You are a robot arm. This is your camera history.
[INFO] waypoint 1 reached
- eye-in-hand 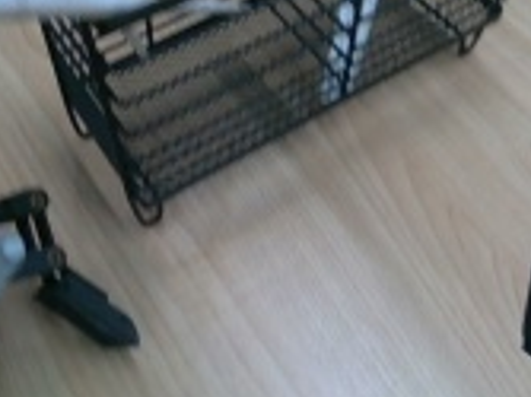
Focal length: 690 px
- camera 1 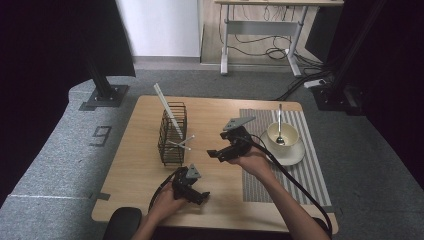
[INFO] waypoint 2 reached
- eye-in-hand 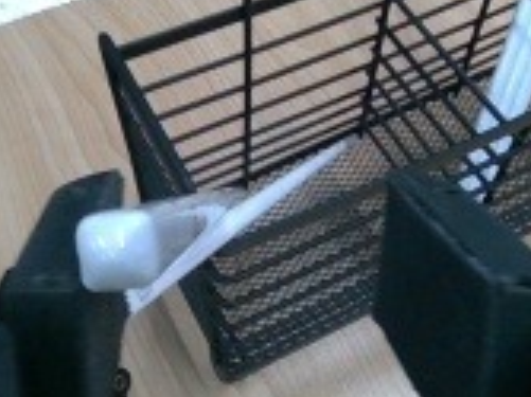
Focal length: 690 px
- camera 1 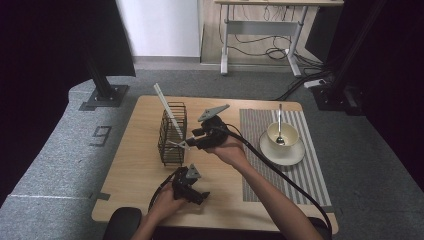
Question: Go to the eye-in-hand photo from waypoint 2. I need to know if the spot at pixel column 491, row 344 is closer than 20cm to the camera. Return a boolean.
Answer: True

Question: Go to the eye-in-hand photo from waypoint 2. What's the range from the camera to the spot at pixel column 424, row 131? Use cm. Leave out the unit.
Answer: 35.7

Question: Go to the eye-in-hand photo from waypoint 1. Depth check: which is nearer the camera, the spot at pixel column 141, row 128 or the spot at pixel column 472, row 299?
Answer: spot at pixel column 472, row 299

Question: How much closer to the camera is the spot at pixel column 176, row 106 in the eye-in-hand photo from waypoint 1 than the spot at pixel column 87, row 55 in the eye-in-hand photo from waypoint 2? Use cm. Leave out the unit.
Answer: 5.5

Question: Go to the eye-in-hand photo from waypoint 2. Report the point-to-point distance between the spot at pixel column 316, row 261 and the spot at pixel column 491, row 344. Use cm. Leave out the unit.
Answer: 22.8

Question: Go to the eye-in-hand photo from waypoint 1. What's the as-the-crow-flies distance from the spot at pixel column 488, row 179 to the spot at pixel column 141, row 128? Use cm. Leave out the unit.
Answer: 16.3

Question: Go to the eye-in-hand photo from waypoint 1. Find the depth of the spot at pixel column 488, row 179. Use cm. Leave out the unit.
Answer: 32.3

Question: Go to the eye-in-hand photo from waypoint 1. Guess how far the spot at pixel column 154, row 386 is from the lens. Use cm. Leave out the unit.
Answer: 26.9

